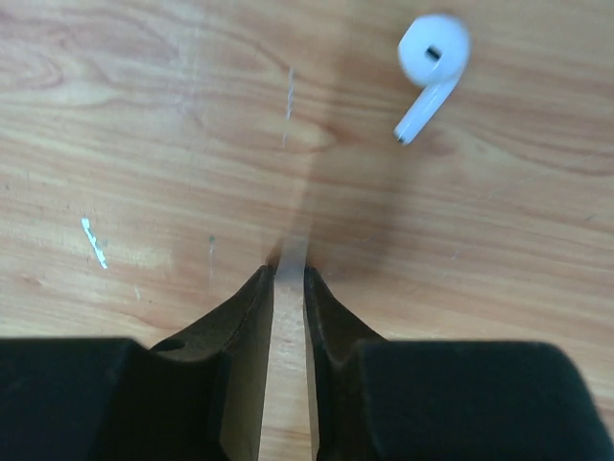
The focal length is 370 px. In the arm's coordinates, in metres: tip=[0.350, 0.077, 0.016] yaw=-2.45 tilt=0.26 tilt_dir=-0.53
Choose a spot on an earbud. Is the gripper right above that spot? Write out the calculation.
Earbud: pixel (436, 43)
Going straight down, the gripper lands at: (288, 273)
Offset right in the picture ≈ 0.037 m
Offset up in the picture ≈ 0.087 m
Picture right, in the arm's axes = (cos(yaw), sin(yaw)) = (cos(-2.45), sin(-2.45)) = (-0.770, -0.638)
Picture up, in the arm's axes = (-sin(yaw), cos(yaw)) = (0.638, -0.770)
Move = offset right × picture right + offset up × picture up = 0.037 × (-0.770, -0.638) + 0.087 × (0.638, -0.770) = (0.027, -0.091) m
Target = tip + move = (0.350, 0.077) + (0.027, -0.091) = (0.377, -0.014) m
Distance to move = √(0.027² + (-0.091)²) = 0.095 m
Lined up (within 0.02 m)? 0.095 ≥ 0.02, so no
